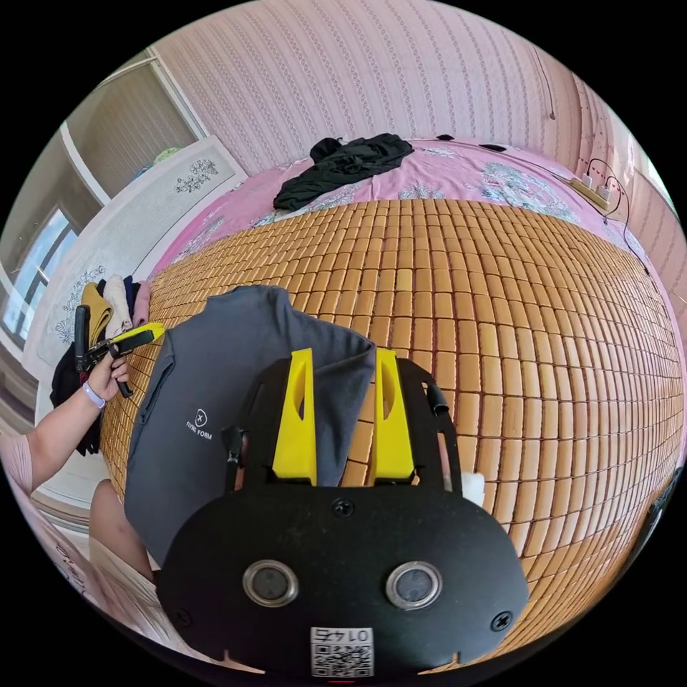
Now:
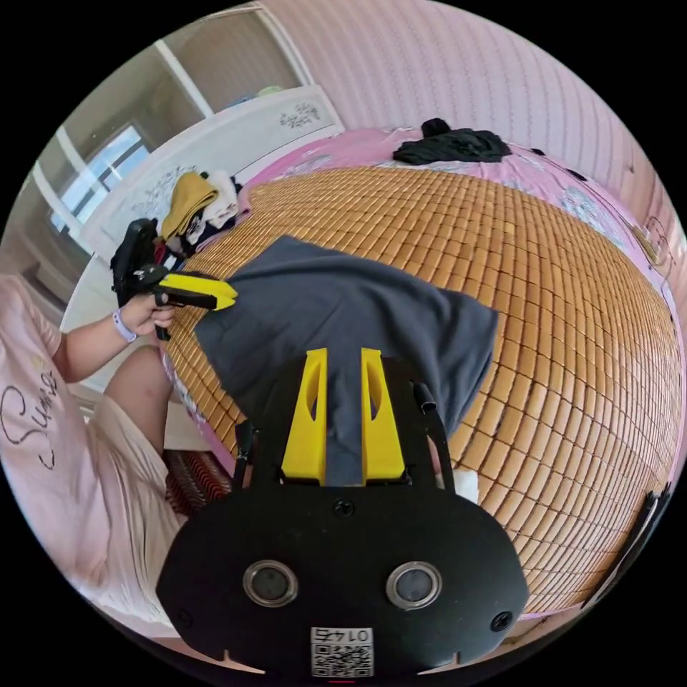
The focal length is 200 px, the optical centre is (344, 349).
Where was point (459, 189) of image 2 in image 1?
[341, 226]
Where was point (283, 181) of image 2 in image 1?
[179, 264]
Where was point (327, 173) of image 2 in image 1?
[212, 247]
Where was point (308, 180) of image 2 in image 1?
[195, 262]
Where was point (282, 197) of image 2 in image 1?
[173, 291]
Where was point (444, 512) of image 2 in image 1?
on the gripper
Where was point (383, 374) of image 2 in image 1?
moved
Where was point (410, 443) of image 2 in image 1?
on the gripper
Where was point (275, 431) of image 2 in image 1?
on the gripper
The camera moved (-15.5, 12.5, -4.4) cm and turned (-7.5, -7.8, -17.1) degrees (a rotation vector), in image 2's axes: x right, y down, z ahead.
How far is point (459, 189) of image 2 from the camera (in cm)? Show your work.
Same point in image 1: (341, 226)
Lens distortion: too large to triangulate
Estimated depth ~ 30.2 cm
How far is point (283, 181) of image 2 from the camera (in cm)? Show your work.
Same point in image 1: (179, 264)
Lens distortion: too large to triangulate
Estimated depth ~ 59.4 cm
